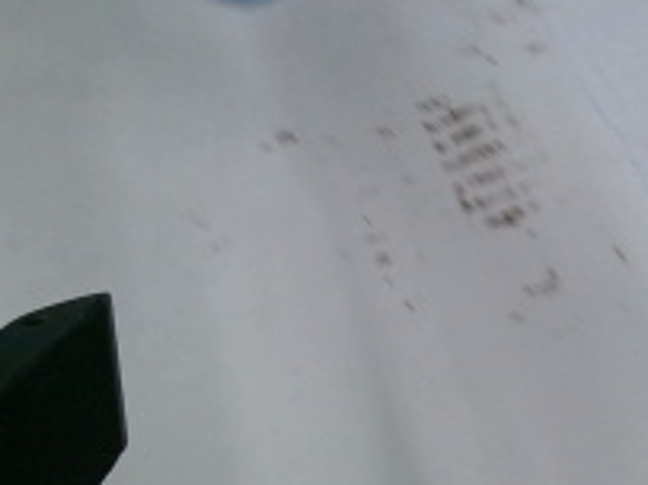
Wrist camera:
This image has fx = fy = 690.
Estimate how far from the lens point (x=94, y=403) is. In m, please. The scene depth at point (x=94, y=403) is 0.089 m.
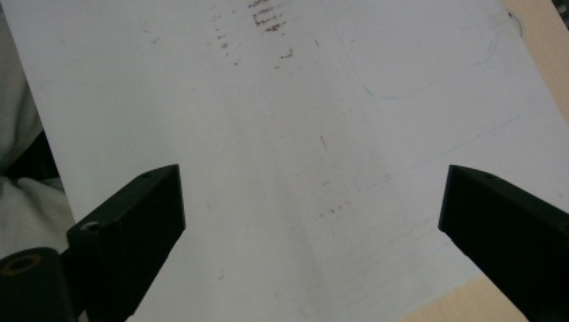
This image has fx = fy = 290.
Estimate how far from the lens point (x=388, y=207) is. In m, please. The scene depth at point (x=388, y=207) is 0.286 m.
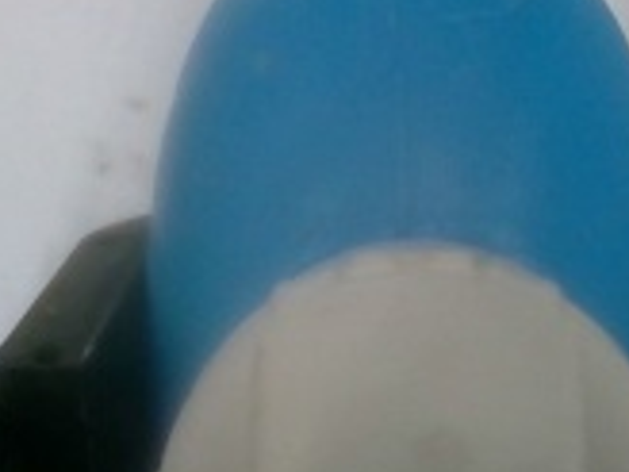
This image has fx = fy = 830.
Estimate how far from the lens point (x=496, y=82) is. In m, please. The scene depth at point (x=496, y=82) is 0.078 m.
